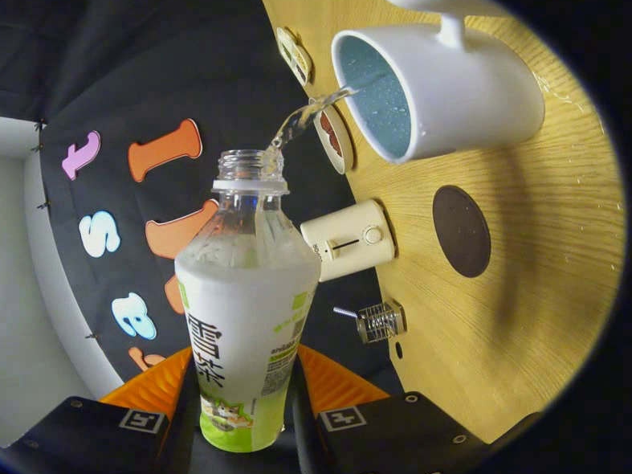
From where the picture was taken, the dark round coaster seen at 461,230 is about 20.9 centimetres away.
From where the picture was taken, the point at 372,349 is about 75.9 centimetres away.
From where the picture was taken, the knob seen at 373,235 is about 39.8 centimetres away.
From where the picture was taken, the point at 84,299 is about 81.7 centimetres away.
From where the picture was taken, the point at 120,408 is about 5.1 centimetres away.
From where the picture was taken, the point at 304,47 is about 40.1 centimetres away.
